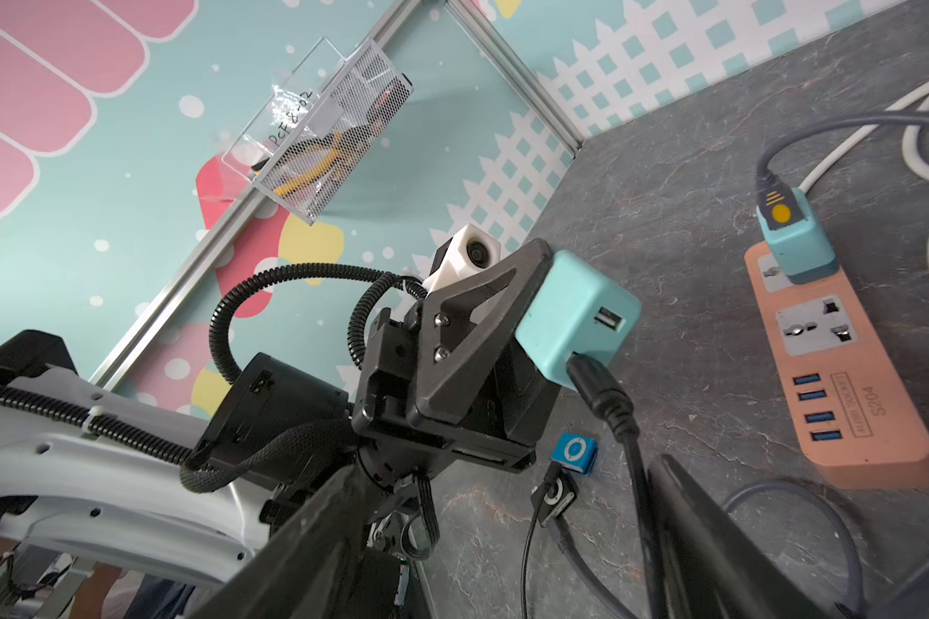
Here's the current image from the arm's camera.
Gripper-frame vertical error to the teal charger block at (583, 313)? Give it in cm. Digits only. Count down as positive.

-2.7

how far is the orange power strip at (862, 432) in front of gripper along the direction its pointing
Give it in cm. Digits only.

6.9

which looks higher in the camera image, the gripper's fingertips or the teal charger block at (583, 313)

the teal charger block at (583, 313)

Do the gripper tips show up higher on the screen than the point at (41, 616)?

yes

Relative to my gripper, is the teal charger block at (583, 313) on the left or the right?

right

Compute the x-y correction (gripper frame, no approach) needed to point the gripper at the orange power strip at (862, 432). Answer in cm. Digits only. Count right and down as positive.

[+18.2, +5.1]

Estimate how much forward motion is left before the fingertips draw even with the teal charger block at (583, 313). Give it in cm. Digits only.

4.4

